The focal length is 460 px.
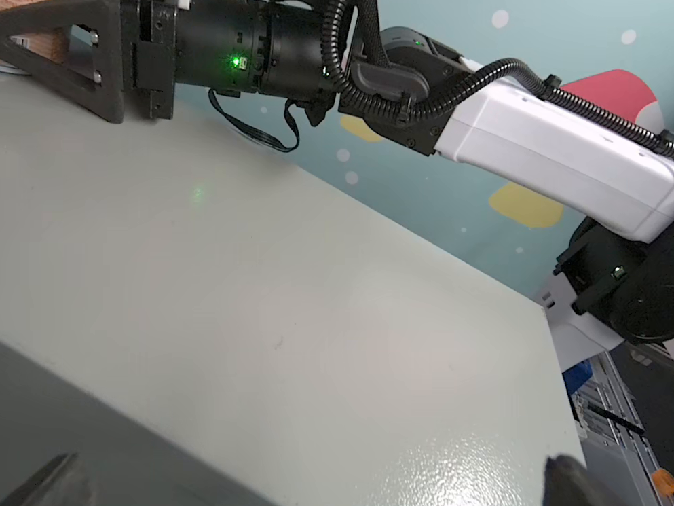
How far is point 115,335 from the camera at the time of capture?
16.1 cm

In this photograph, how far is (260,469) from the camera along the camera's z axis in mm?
154

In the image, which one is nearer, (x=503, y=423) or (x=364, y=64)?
(x=503, y=423)

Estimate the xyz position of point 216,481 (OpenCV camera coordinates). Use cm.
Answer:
(-3.9, 6.8, 14.9)

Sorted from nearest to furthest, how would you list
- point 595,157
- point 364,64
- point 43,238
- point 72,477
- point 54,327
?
point 72,477
point 54,327
point 43,238
point 364,64
point 595,157

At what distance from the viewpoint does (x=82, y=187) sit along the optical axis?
0.206 meters

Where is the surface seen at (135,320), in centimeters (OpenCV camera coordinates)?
(-7.6, 2.4, 16.9)

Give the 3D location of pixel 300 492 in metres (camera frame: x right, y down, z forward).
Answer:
(-0.013, 0.073, 0.155)

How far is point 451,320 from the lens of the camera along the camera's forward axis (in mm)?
269

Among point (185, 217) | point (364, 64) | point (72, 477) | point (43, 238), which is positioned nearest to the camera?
point (72, 477)

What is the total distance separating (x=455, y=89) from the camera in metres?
0.285

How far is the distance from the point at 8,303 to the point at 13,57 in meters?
0.158

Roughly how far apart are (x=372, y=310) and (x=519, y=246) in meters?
0.573

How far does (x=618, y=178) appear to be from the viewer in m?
0.324

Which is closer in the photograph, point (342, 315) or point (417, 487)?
point (417, 487)

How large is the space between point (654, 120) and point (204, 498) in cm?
71.6

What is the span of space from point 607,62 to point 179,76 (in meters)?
0.576

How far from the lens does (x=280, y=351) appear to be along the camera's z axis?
7.60 inches

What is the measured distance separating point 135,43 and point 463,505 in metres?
0.259

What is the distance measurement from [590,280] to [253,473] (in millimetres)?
346

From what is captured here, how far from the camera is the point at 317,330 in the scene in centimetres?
21.2

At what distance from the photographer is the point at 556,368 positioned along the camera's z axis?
282 millimetres
